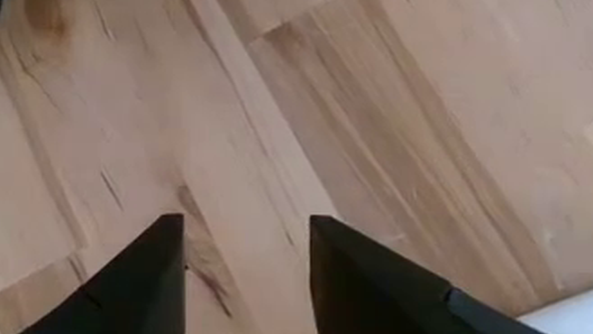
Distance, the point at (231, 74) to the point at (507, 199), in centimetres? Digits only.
10.8

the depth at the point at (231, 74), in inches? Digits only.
8.9

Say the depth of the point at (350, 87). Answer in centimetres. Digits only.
22.5

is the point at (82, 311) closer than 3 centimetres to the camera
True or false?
false

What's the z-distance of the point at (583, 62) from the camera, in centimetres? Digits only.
22.7

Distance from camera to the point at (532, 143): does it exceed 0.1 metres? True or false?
true

